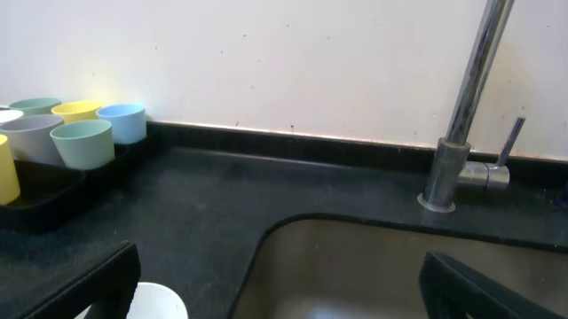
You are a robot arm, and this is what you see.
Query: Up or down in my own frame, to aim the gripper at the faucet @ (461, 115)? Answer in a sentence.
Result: You'd move down.
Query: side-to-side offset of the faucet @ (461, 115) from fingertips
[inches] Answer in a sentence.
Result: It's 8.0 inches right.
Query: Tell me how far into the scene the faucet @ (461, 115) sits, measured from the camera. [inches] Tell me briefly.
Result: Close to 13.2 inches.
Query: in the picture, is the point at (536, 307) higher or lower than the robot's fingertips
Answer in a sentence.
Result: The point at (536, 307) is lower in the picture.
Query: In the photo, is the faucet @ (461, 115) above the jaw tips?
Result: Yes.
